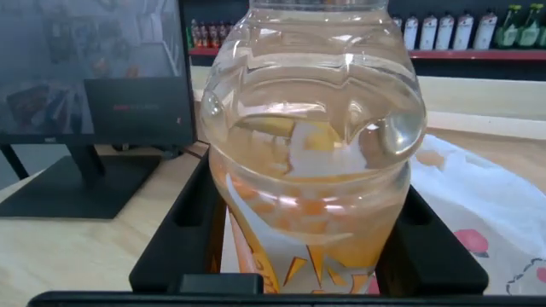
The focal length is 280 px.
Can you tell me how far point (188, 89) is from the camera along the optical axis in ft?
1.394

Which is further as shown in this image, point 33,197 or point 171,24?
point 33,197

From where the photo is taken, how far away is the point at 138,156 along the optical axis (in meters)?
0.603

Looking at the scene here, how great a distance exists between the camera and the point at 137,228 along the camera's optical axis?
434 mm

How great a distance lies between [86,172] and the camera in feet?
1.767

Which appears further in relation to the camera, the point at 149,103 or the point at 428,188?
the point at 149,103

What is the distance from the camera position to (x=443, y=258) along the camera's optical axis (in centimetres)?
7.0

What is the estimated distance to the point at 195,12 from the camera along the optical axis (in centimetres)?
186.5

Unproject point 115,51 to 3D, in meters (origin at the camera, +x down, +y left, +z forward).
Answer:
(-0.151, 0.233, 0.415)

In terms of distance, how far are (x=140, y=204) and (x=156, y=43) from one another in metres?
0.269

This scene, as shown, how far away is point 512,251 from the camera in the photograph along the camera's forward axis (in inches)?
9.29

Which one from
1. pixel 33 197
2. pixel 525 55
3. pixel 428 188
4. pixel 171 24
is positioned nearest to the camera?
pixel 428 188

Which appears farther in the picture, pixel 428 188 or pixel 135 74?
pixel 135 74

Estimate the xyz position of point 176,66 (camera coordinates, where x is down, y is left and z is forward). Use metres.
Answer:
(-0.126, 0.141, 0.411)

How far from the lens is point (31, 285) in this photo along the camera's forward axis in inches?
14.03

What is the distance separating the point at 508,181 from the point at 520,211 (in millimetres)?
23

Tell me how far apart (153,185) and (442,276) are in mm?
534

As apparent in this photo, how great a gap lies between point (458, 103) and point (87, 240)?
0.544 metres

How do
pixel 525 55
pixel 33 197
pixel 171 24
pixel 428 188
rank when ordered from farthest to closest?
pixel 525 55, pixel 33 197, pixel 171 24, pixel 428 188

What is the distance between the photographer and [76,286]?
13.90 inches

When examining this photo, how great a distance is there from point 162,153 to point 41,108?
0.221 metres

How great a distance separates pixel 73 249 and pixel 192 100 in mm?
280

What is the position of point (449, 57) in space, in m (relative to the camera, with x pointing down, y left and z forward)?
(-0.508, -0.947, 1.484)
